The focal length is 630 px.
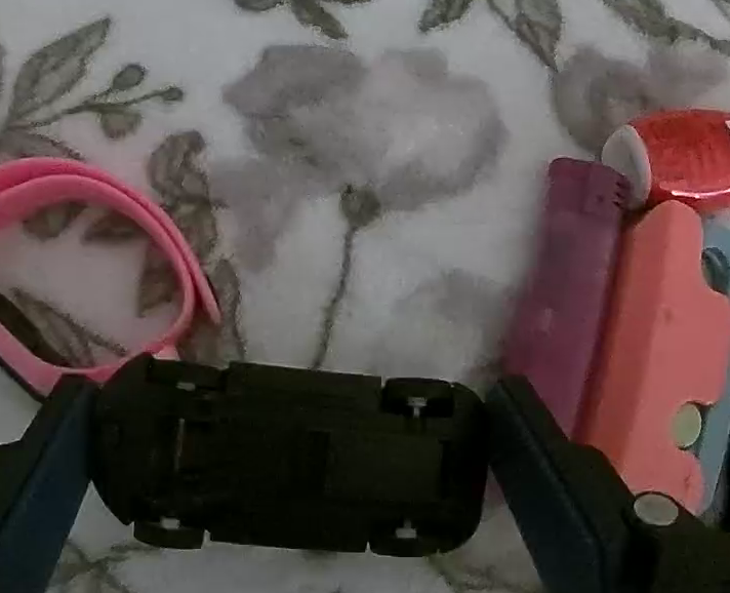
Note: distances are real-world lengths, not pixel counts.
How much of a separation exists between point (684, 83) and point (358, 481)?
0.15 m

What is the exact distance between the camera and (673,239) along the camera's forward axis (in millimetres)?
135

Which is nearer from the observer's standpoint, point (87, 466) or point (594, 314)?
point (87, 466)

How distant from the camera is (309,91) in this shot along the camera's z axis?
0.15 metres

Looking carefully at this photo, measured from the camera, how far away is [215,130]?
0.481 feet

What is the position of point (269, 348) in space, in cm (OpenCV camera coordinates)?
(-2.1, 1.2, 14.0)

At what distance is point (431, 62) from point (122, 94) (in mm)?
81

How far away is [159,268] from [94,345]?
0.02 m

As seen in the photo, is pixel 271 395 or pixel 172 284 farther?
pixel 172 284

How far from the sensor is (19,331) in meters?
0.13

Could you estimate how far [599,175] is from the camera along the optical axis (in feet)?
0.47

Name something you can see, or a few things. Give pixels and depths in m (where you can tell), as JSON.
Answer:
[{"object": "pink band", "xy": [62, 270]}, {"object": "black toy car", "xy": [292, 465], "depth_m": 0.106}, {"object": "purple bar", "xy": [569, 295], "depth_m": 0.139}]

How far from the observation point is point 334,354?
0.14 m

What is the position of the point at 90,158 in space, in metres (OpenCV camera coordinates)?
(-0.067, -0.033, 0.141)

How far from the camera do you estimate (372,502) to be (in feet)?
0.35

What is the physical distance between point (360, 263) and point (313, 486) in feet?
0.19

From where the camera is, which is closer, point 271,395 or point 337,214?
point 271,395

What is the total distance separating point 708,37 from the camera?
0.556ft
